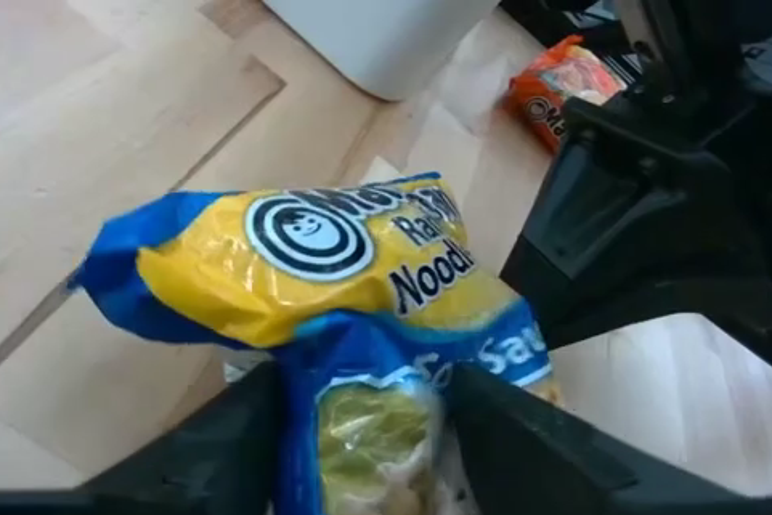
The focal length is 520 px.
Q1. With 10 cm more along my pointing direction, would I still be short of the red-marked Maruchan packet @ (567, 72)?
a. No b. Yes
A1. b

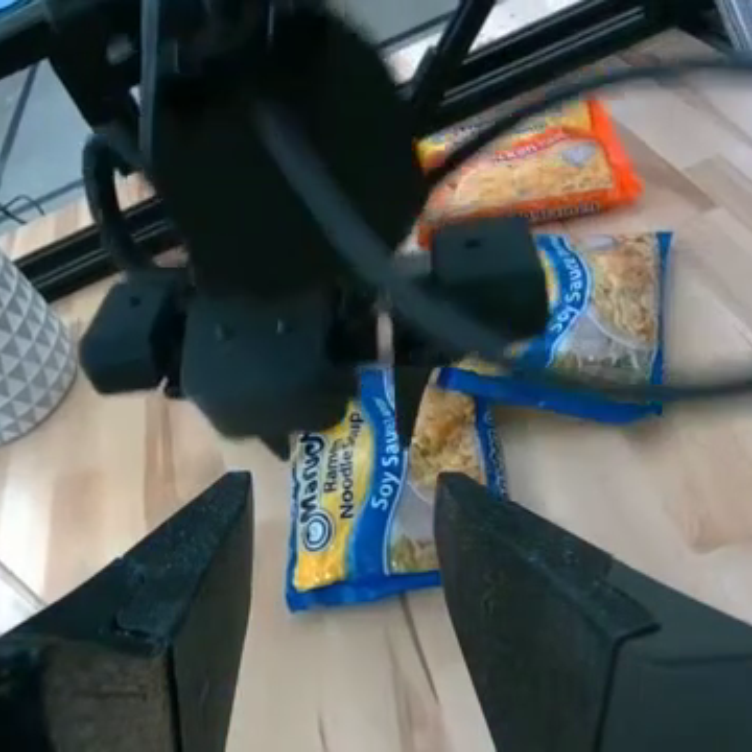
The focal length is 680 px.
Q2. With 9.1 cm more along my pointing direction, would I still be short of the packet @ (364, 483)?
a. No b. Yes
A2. b

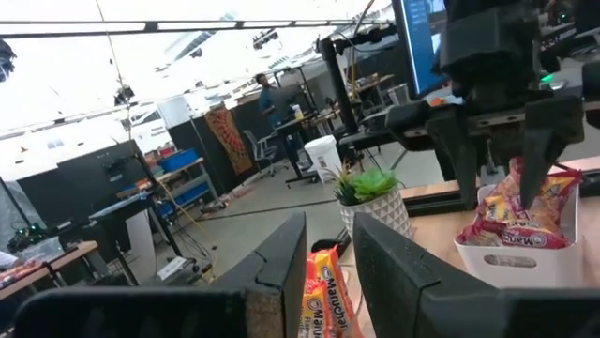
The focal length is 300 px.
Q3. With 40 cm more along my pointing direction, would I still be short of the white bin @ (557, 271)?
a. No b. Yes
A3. a

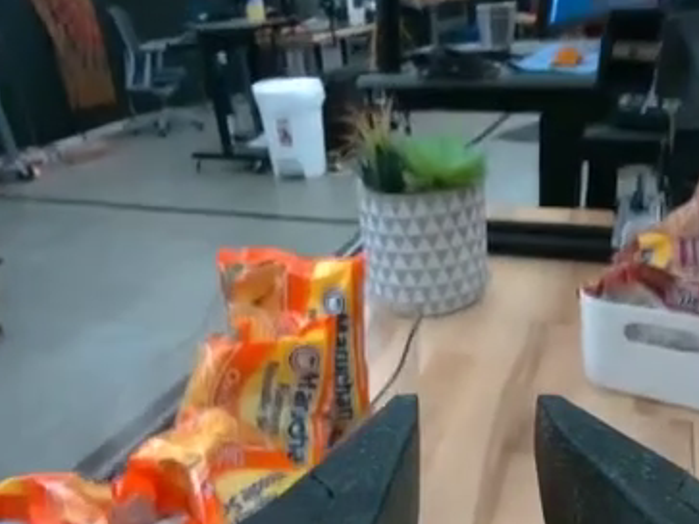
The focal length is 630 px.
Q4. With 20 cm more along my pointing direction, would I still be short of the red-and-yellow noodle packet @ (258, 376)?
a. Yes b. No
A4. a

